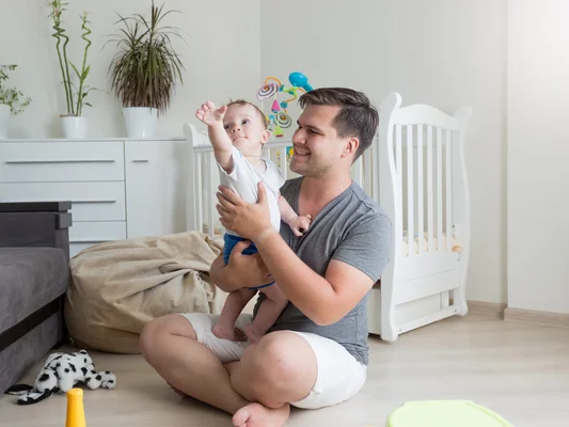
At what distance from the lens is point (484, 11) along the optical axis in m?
2.89

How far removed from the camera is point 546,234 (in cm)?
266

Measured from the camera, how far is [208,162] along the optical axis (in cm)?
316

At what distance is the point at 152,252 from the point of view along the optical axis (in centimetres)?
226

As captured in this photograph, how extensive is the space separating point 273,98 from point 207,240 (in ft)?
4.89

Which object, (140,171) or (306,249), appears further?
(140,171)

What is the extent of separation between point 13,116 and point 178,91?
100cm

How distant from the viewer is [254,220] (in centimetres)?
127

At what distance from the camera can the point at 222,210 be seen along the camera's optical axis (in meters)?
1.33

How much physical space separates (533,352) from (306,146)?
129 cm

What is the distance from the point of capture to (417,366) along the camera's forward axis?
2.03 metres

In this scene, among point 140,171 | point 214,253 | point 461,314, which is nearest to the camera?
point 214,253

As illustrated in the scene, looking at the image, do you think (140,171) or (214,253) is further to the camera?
(140,171)

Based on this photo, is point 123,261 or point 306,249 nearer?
point 306,249

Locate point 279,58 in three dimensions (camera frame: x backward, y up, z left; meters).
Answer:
(-3.78, 0.93, 0.03)

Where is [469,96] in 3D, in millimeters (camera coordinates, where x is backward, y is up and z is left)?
(-2942, 542, -856)

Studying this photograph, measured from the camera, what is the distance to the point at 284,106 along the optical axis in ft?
10.1

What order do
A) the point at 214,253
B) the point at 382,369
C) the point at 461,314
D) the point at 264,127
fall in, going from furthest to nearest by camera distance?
the point at 461,314 → the point at 214,253 → the point at 382,369 → the point at 264,127

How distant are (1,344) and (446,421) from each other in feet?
3.87

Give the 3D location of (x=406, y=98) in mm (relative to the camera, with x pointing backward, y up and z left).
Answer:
(-3133, 567, -601)

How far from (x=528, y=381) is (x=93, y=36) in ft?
10.3

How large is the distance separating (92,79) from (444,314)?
251 centimetres

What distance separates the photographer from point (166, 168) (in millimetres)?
3488
